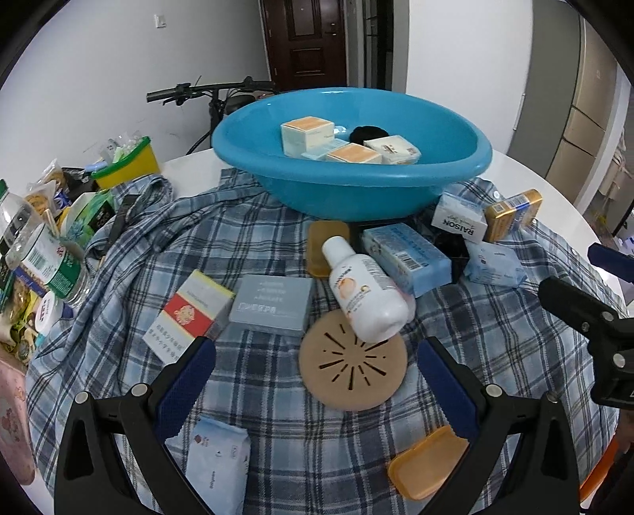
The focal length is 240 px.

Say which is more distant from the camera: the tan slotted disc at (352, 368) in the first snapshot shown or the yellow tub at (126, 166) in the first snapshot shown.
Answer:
The yellow tub
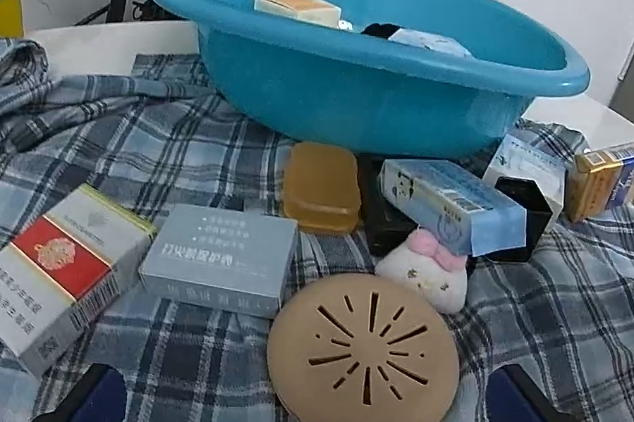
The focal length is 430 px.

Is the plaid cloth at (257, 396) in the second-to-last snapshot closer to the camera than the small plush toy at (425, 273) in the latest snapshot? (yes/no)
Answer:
Yes
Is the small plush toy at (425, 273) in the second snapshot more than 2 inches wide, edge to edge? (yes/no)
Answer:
No
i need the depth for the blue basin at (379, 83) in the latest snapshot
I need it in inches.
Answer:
8.3 inches
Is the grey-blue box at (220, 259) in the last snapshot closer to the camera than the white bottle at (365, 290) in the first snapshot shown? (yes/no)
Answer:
No
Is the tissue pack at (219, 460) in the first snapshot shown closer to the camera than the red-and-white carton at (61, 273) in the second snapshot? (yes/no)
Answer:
Yes
